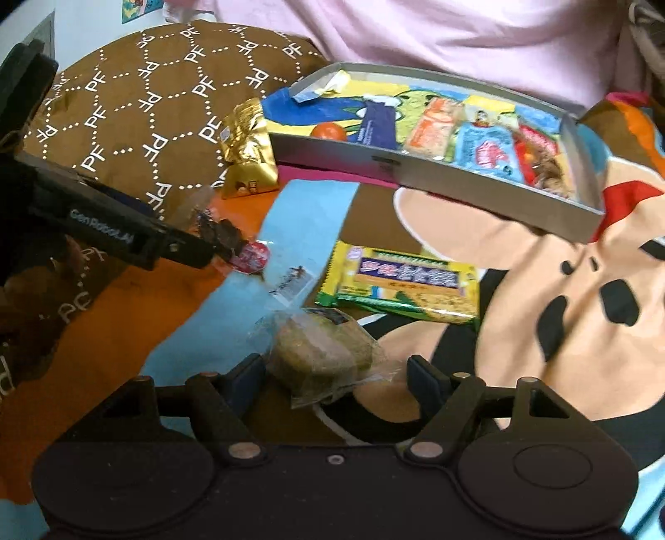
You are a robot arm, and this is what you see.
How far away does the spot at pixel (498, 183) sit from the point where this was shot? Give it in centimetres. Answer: 19.8
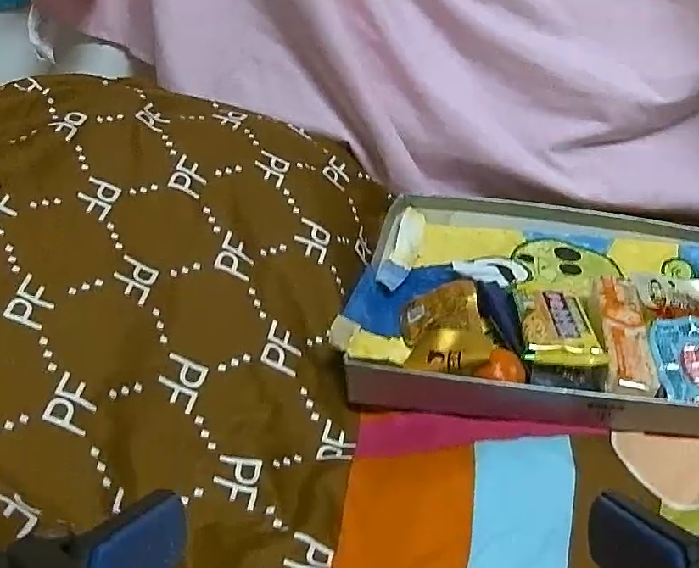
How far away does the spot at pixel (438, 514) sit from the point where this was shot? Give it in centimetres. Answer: 33.0
